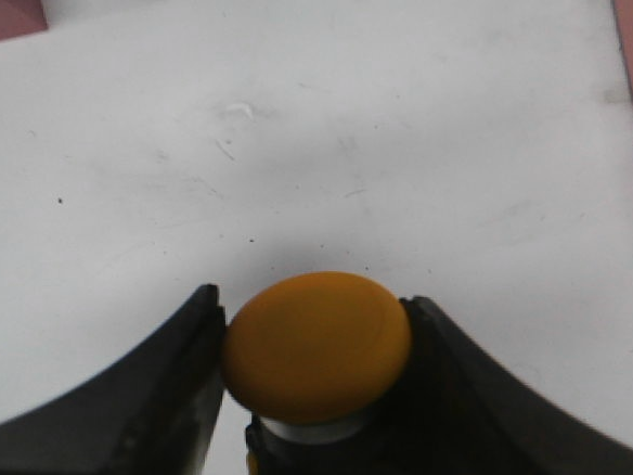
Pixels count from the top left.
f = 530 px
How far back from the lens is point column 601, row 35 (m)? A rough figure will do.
0.24
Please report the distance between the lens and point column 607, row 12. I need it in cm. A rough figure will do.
24
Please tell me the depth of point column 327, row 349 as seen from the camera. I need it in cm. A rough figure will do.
10
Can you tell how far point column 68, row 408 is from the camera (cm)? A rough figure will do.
7
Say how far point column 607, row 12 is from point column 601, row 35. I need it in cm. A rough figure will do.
1
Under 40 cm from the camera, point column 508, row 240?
Yes.
